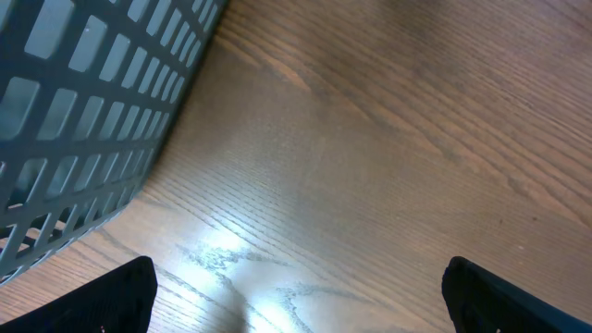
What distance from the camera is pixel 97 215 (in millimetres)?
236

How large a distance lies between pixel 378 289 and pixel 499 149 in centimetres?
20.9

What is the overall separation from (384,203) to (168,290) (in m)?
0.266

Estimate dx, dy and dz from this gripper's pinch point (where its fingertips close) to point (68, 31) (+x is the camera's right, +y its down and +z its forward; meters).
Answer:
(-0.095, -0.091, 0.030)

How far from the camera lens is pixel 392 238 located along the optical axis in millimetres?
339

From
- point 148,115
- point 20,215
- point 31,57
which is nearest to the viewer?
point 31,57

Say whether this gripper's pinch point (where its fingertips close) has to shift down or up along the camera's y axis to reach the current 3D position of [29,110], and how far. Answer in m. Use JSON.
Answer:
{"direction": "up", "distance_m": 0.057}

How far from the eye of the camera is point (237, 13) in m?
0.325

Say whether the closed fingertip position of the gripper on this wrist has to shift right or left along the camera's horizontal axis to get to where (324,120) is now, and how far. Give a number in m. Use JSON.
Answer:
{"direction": "right", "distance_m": 0.030}

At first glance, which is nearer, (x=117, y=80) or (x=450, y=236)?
(x=117, y=80)

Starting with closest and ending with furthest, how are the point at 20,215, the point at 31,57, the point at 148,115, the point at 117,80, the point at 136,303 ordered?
the point at 136,303 → the point at 31,57 → the point at 20,215 → the point at 117,80 → the point at 148,115

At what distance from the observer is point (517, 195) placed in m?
0.336

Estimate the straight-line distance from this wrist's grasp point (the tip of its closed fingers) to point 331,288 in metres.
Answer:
0.272

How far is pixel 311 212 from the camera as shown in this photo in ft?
1.107

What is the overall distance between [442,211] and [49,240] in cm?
35.2

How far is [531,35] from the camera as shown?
1.073 feet

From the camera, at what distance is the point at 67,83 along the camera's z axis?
0.137 meters

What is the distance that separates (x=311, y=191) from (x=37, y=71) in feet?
0.841

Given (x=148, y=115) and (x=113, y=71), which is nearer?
(x=113, y=71)

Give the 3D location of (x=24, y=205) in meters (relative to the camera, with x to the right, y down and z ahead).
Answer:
(-0.135, 0.019, 0.147)

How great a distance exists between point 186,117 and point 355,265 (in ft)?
0.825

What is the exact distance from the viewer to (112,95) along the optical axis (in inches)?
6.88

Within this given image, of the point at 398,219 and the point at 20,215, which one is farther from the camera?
the point at 398,219

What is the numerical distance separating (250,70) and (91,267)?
0.289 m

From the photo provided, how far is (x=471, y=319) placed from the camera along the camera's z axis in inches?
3.21

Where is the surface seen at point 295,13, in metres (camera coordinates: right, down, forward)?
(-0.002, -0.167, 0.326)

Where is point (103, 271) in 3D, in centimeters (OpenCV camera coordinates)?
(-22.4, 12.0, 34.2)
